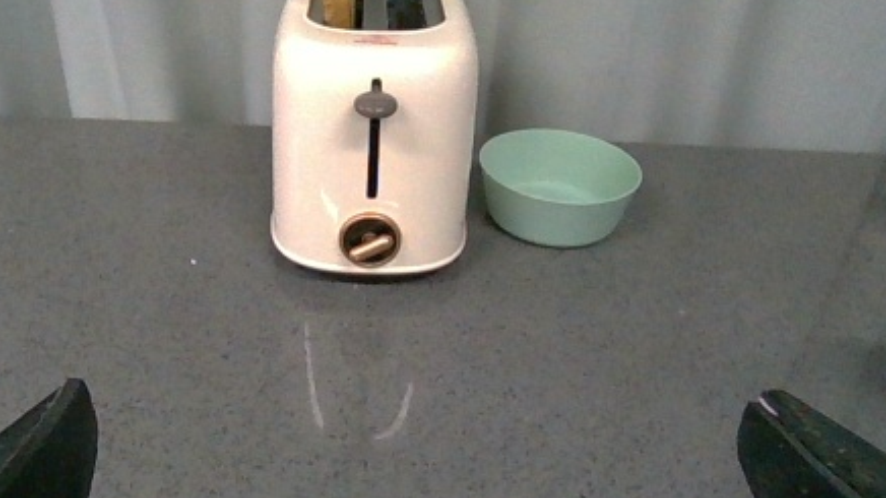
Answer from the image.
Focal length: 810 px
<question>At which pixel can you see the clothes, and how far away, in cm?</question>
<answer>This photo doesn't show any clothes.</answer>
<question>Is a cream toaster visible?</question>
<answer>yes</answer>
